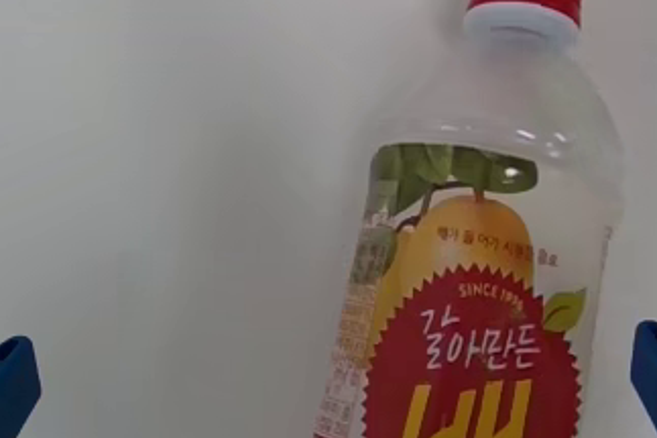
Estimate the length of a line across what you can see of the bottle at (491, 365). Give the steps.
Real size ≈ 5.8 cm
Opposite edges: (337, 345), (585, 378)
Size in the image = sqrt((585 - 337)^2 + (378 - 345)^2) = 250 px
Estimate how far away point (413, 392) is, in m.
0.174
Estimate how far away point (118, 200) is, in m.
0.267
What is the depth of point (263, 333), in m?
0.245
